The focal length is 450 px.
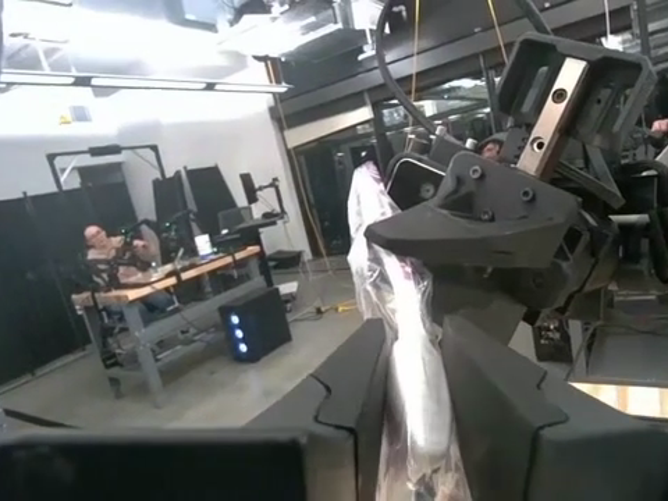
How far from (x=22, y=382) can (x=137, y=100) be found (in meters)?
2.980

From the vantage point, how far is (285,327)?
4.041 meters

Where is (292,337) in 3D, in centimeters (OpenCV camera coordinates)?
(-36.4, 79.5, 416.1)

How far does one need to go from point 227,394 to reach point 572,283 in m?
3.389

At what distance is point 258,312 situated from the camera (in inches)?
152.37

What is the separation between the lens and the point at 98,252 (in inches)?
149.06

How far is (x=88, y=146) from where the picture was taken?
463.0 centimetres

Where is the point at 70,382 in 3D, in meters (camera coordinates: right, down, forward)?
(-2.410, 1.213, 4.342)

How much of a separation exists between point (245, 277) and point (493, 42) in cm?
351.9

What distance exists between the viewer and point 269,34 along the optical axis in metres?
4.830

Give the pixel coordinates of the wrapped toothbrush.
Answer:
(405,365)

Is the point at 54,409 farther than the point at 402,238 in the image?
Yes

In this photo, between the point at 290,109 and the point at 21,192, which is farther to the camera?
the point at 290,109

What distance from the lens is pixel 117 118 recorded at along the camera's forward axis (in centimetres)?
480.2

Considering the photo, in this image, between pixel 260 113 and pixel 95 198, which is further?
pixel 260 113

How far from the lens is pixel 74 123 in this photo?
4596 millimetres

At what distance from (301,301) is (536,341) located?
2.939 metres

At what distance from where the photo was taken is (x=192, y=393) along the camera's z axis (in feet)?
11.425
